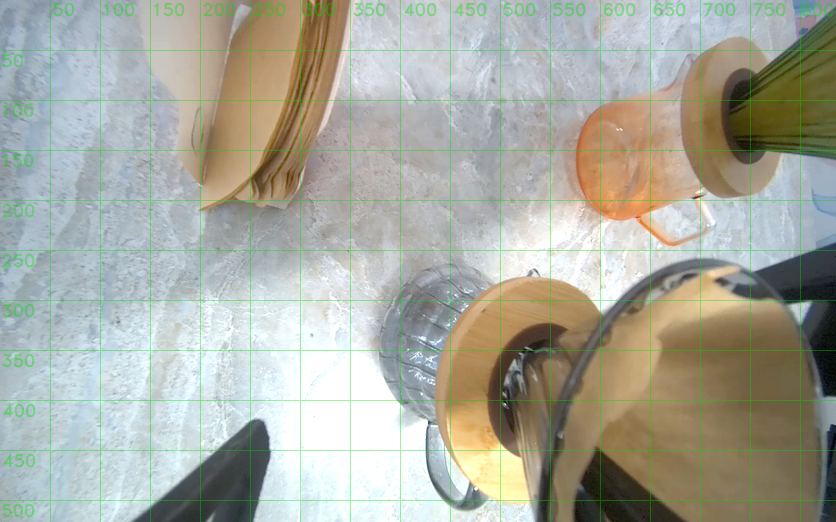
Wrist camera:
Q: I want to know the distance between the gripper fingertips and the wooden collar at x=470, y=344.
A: 46 millimetres.
